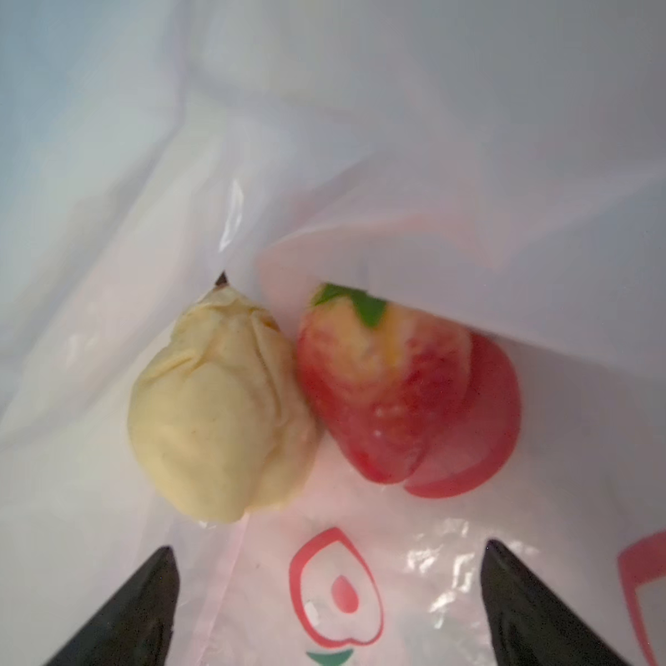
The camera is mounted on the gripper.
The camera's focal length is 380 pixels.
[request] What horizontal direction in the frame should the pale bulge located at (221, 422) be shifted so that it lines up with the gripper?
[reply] right
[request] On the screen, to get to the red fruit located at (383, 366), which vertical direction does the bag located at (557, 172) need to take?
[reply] down
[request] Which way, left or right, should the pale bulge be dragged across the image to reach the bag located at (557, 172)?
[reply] right
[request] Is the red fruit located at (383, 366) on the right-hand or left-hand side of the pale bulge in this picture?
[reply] right
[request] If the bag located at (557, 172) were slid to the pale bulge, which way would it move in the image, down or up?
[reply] down
